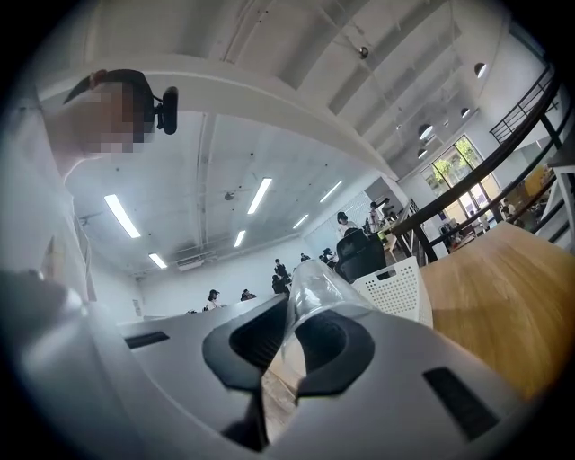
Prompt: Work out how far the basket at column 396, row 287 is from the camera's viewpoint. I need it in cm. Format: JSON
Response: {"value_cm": 40.7}

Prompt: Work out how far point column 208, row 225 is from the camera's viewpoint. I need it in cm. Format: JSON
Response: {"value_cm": 403.7}

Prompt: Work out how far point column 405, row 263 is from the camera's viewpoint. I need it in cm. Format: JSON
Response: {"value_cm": 38.9}

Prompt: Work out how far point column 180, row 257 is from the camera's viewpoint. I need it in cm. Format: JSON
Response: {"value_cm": 405.7}

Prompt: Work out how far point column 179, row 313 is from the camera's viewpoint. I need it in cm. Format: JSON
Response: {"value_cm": 364.0}

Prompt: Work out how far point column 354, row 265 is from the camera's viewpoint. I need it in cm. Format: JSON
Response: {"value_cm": 109.3}

